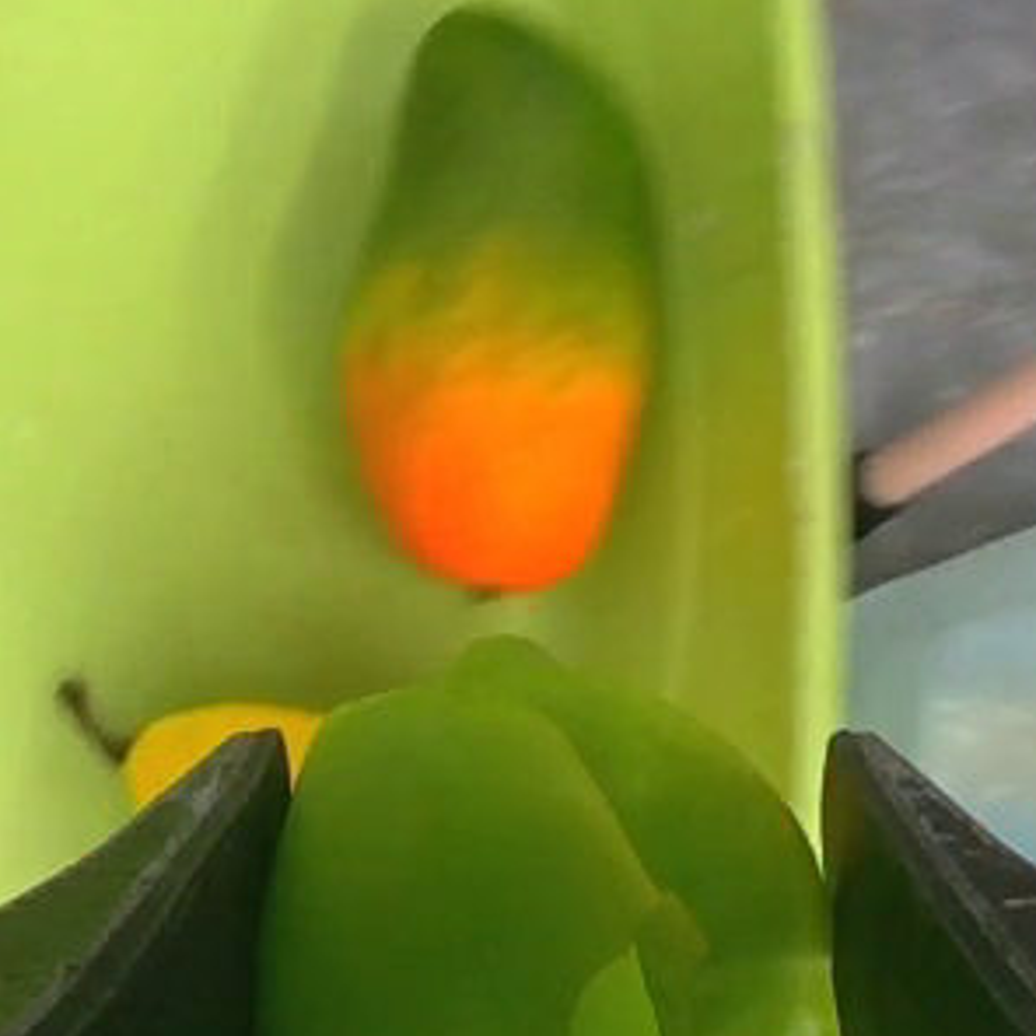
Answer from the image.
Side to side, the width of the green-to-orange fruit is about 6.2 centimeters.
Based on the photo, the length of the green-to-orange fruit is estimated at 11.0 centimeters.
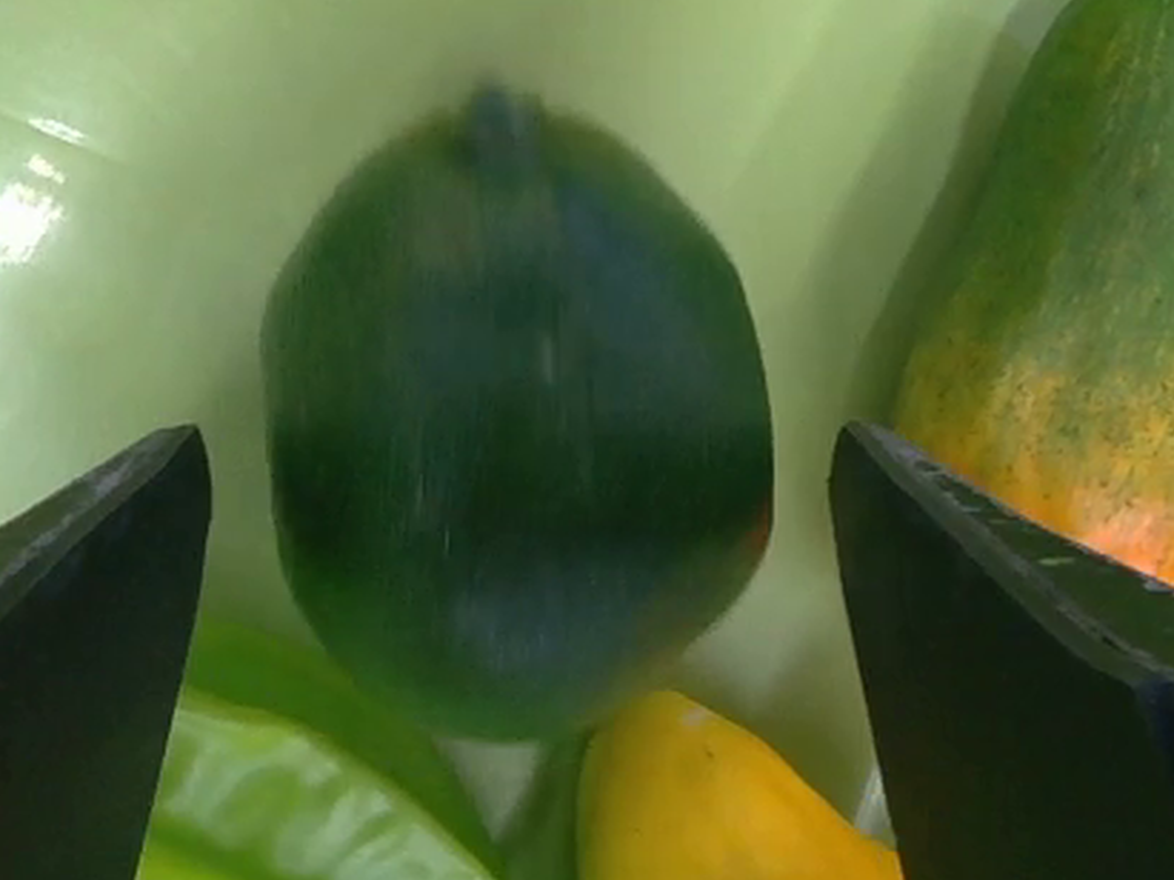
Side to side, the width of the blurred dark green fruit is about 6.3 centimeters.
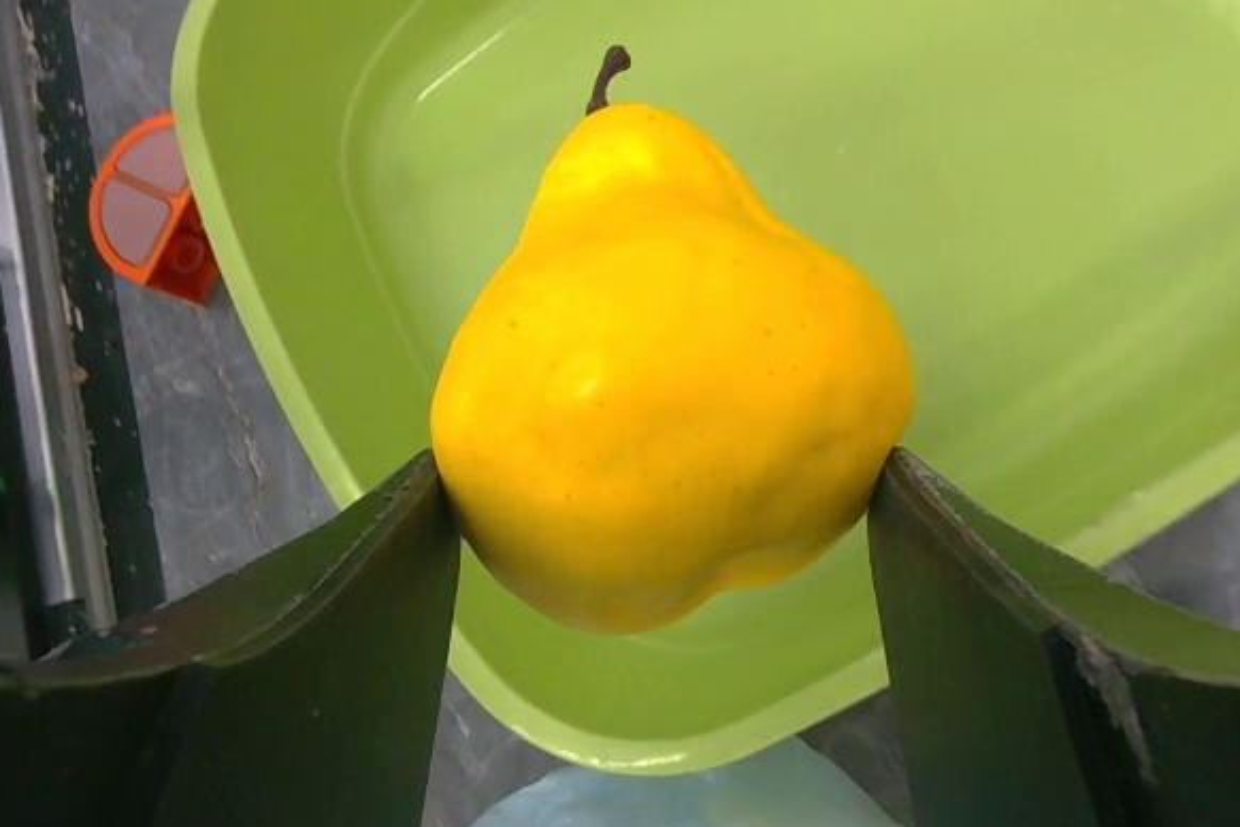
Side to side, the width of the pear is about 6.4 centimeters.
